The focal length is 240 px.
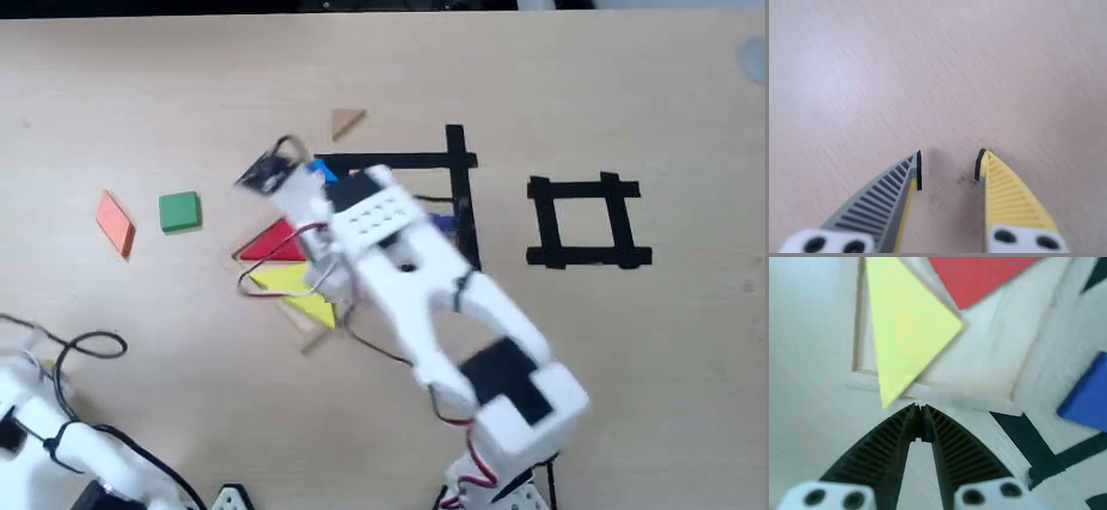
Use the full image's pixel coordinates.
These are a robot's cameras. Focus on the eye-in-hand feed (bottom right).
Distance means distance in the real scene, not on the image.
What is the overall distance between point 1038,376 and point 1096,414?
46 millimetres

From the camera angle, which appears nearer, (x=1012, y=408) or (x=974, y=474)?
(x=974, y=474)

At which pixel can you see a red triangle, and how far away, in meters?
(979, 275), 0.125 meters

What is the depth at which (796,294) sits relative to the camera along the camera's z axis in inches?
5.24

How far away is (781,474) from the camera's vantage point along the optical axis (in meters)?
0.194

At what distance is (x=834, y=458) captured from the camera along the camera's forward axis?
0.603ft

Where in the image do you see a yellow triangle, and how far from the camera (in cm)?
[903,320], 13.7 cm

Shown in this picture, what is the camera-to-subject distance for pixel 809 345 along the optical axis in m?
0.145

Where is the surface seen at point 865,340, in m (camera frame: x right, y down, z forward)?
(-0.042, -0.024, 0.143)

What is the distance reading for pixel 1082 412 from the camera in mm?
155

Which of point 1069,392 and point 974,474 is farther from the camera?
point 1069,392

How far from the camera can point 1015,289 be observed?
0.422 feet

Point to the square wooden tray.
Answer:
(979, 395)

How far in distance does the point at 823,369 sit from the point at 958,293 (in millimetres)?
95

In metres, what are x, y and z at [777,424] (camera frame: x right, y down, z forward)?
(-0.113, 0.032, 0.172)

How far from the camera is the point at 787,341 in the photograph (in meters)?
0.145

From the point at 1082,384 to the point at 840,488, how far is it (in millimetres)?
144

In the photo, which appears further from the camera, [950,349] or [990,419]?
[990,419]

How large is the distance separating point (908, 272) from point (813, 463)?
6.20 inches

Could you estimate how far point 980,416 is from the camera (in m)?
0.166
